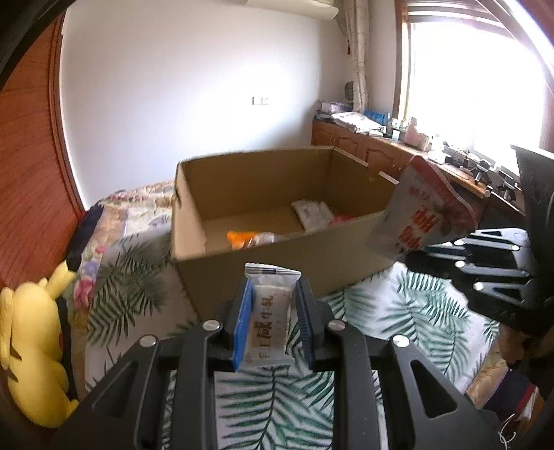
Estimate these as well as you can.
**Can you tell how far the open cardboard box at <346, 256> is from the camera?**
8.9 inches

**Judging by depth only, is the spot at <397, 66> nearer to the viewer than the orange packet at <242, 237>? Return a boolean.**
false

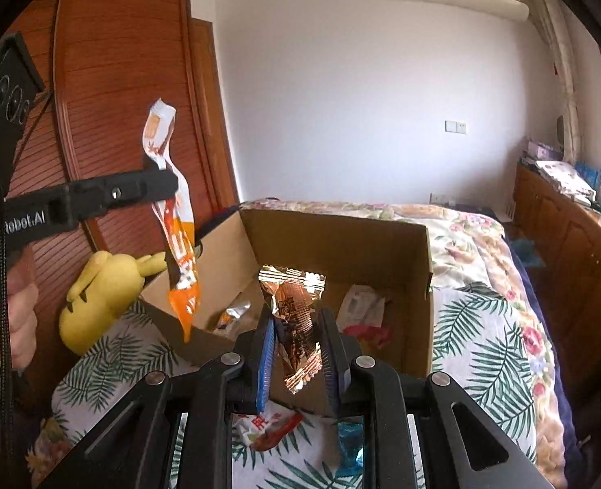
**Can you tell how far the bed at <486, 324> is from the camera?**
11.3 inches

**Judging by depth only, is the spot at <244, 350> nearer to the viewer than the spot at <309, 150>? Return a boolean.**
true

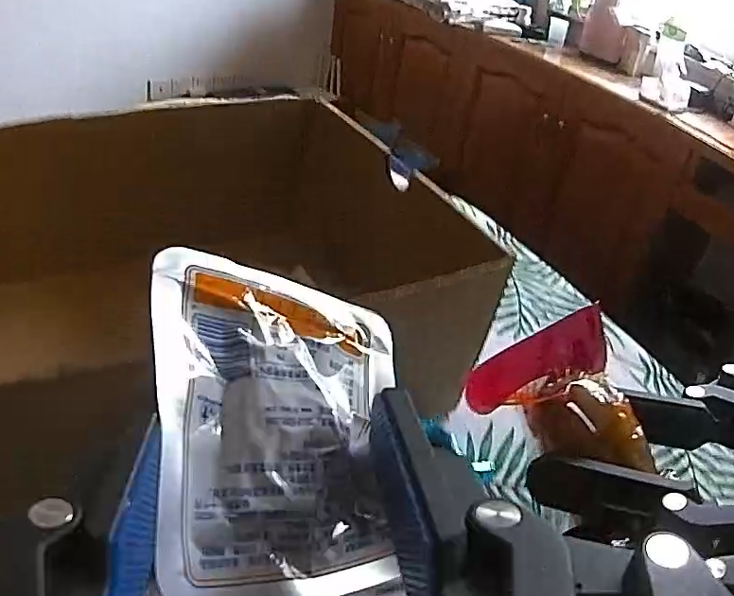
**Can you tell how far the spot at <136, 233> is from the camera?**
16.5 inches

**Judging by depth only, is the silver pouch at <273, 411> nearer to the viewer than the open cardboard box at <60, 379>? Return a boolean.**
true

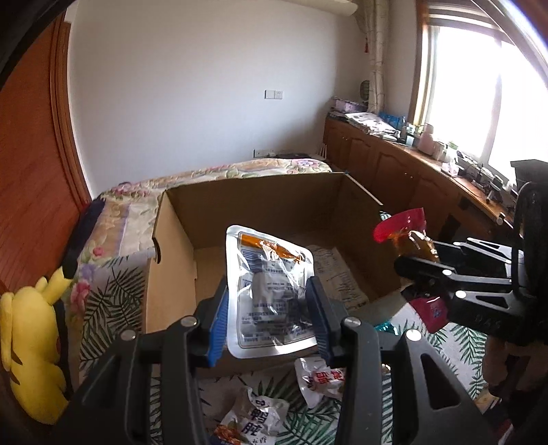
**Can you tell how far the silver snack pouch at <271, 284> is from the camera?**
4.6 inches

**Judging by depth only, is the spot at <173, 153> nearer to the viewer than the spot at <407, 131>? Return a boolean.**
false

